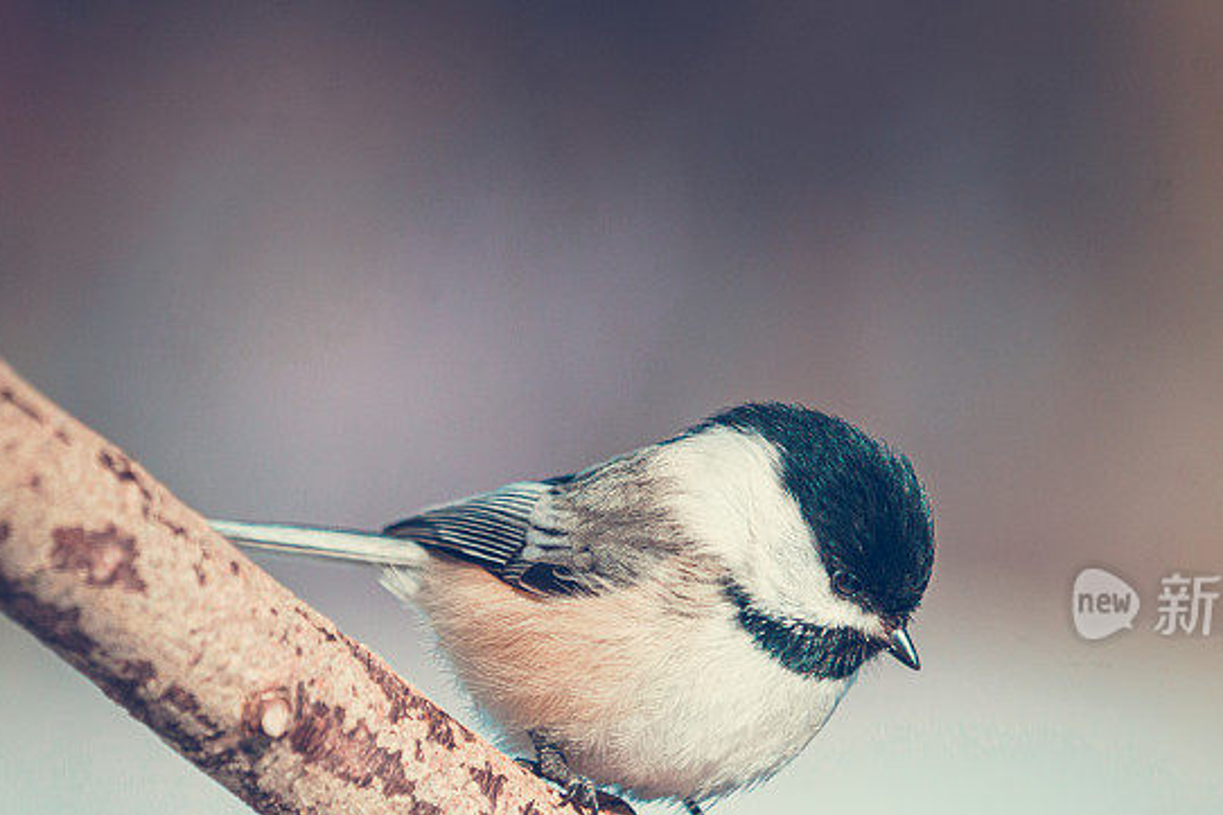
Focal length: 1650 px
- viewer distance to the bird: 9 in
